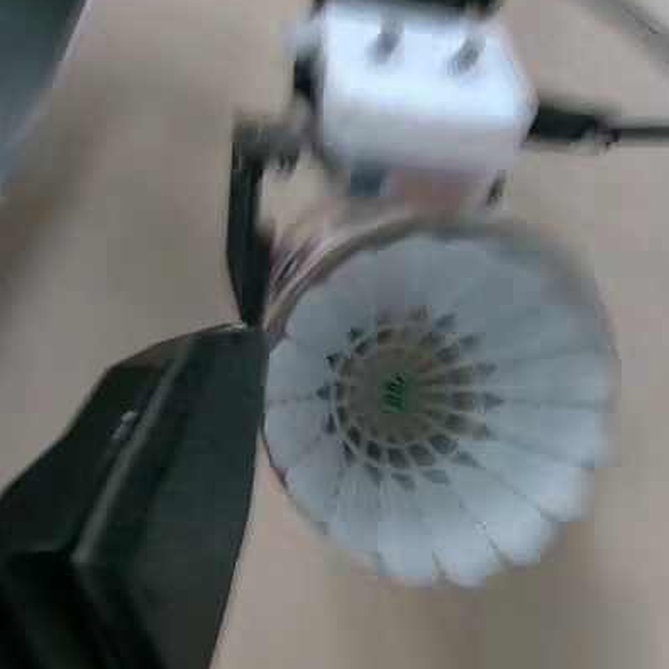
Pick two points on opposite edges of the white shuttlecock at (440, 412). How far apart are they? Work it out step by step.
Actual span ≈ 6.9 cm
Edges: (435, 580), (446, 238)
Span in the image = sqrt((446 - 435)^2 + (580 - 238)^2) = 342 px
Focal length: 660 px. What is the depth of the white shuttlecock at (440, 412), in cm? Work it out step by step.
Depth = focal length * actual span / span in the image = 660 * 6.9 / 342 = 13.3 cm
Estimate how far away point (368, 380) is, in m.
0.139
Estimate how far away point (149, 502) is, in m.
0.060
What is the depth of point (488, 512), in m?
0.137
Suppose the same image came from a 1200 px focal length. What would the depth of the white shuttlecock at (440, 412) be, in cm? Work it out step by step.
Depth = focal length * actual span / span in the image = 1200 * 6.9 / 342 = 24.2 cm
